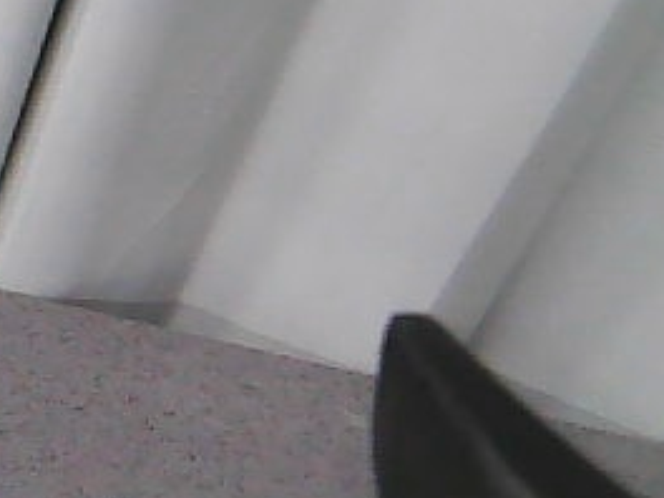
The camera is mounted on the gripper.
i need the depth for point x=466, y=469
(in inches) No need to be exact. It's about 4 in away.
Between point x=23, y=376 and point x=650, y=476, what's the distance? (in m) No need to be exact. Roughly 0.34 m.
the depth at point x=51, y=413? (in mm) I'd say 612 mm.
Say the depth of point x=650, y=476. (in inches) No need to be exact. About 29 in from the camera.
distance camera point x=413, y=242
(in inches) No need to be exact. 26 in, roughly.
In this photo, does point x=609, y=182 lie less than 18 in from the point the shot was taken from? No.
